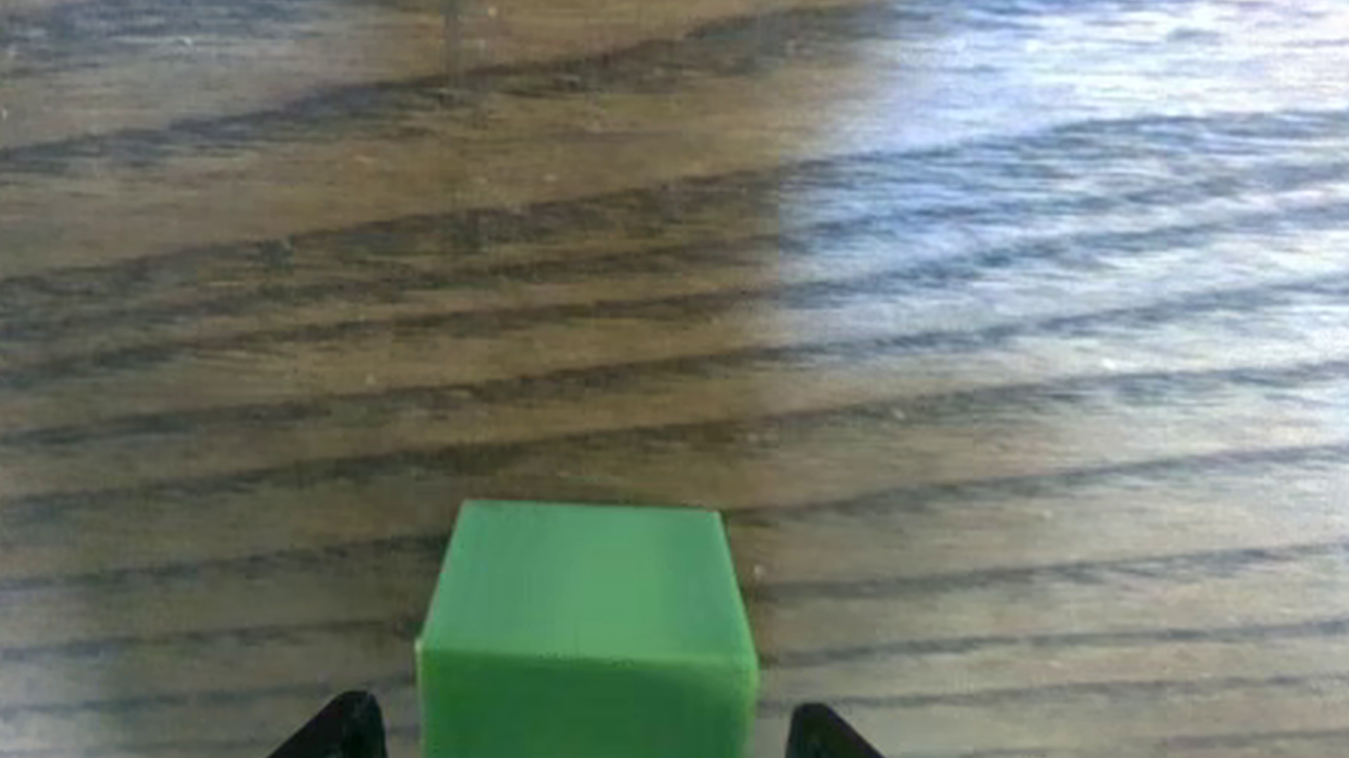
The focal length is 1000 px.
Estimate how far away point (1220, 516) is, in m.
0.099
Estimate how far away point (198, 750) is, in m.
0.110
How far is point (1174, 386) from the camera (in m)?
0.094
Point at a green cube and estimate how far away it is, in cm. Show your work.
Location: (589, 671)
Endpoints: (423, 697), (751, 710)
Span in the image = sqrt((751 - 423)^2 + (710 - 697)^2) = 328 px
Physical span ≈ 2.5 cm
Depth = focal length * physical span / span in the image = 1000 * 2.5 / 328 = 7.6 cm
